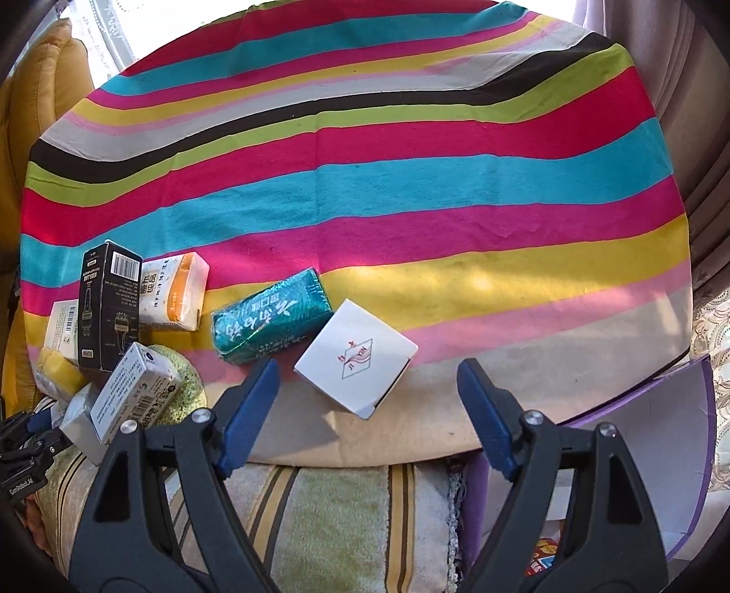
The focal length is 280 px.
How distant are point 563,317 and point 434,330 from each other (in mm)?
95

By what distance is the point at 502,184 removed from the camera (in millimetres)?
213

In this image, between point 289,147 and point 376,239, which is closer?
point 376,239

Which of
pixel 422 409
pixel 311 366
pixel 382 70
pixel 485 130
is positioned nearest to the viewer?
pixel 311 366

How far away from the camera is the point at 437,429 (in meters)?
0.14

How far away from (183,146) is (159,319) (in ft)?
0.90

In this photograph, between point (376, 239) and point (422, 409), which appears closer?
point (422, 409)

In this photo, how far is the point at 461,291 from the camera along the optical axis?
17.2 cm

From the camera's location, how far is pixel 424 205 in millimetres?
204

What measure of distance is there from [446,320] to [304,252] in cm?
10.5

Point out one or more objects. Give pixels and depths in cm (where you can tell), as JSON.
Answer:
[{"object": "purple box", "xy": [639, 434]}, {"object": "teal pack", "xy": [269, 315], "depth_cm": 14.2}, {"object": "white box", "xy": [356, 356], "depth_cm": 11.7}]

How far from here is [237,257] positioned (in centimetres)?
19.3

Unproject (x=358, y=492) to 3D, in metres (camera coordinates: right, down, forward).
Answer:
(-0.005, 0.109, 0.117)

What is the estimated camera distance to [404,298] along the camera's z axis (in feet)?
0.56

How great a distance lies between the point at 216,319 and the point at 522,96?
15.58 inches

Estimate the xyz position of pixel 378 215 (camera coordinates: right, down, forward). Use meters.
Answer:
(0.007, -0.050, 0.202)

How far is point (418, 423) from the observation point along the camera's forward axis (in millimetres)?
139

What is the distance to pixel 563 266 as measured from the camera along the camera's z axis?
176mm
